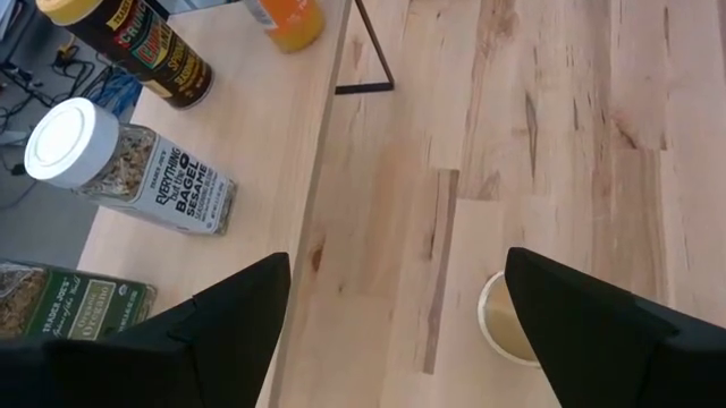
After turning this image 90 degrees to the right, is the white lid in the bottom or top half?
Answer:
Top.
A card covers exactly one half of the image, right or left. Which half must it be if the white lid is showing?
Answer:
Right.
